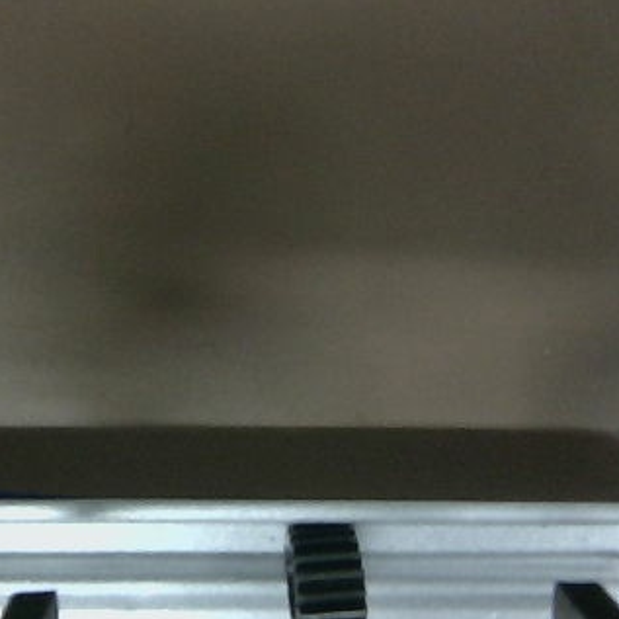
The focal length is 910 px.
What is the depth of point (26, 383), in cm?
17.1
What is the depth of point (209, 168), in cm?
16.7
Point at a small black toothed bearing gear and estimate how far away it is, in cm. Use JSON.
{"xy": [323, 549], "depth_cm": 16.6}
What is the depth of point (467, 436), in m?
0.18
